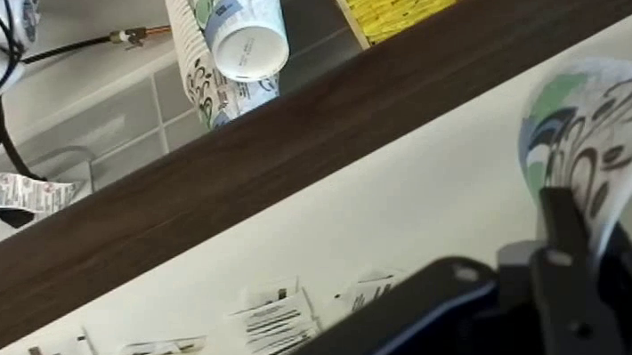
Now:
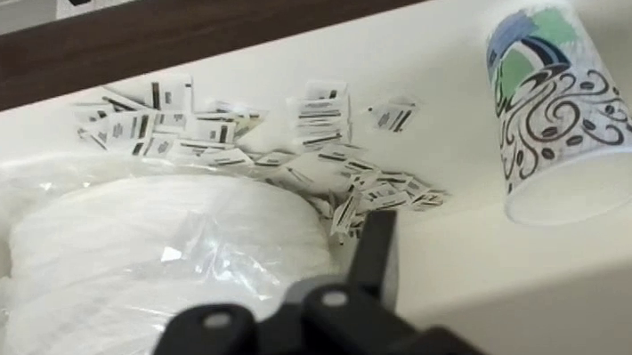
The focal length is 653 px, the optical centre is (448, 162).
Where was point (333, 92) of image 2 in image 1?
[281, 292]
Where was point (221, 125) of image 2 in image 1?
out of view
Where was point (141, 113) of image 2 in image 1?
out of view
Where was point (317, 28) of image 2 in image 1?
[233, 225]
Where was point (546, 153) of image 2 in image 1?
hidden
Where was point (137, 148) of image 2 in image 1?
out of view
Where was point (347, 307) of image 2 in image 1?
on the gripper
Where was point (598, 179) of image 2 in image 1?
out of view
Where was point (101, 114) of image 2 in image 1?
out of view
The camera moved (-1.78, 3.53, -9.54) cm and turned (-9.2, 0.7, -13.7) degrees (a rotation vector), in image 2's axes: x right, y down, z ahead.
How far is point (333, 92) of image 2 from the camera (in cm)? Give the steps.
Same point in image 1: (281, 292)
Lens distortion: small
Corrected for the turn = (281, 292) rotated by (9.2, -0.7, 13.7) degrees = (261, 143)
Parallax in x = 261 − 333 = -72 px
Pixels from centre = 261 − 448 = -187 px
Depth = (focal length × move right − pixels from centre × move ahead) / parallax = (653 × (-1.78) − (-187) × (-9.54)) / (-72) = (-1162.34 − 1783.98) / (-72) = -2946.32 / (-72) = 40.9 cm
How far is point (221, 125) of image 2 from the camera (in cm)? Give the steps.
Same point in image 1: out of view, so can't triangulate
Depth by eye ≈ 41.6 cm
